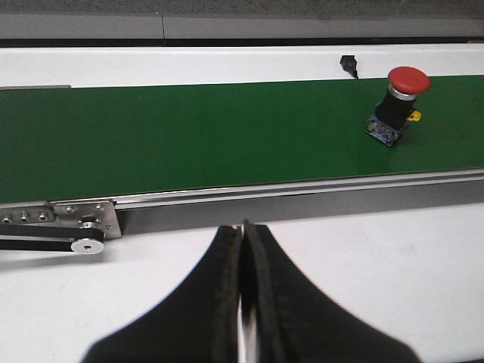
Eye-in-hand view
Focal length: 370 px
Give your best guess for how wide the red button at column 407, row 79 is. about 37 millimeters
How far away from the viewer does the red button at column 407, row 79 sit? about 352 millimeters
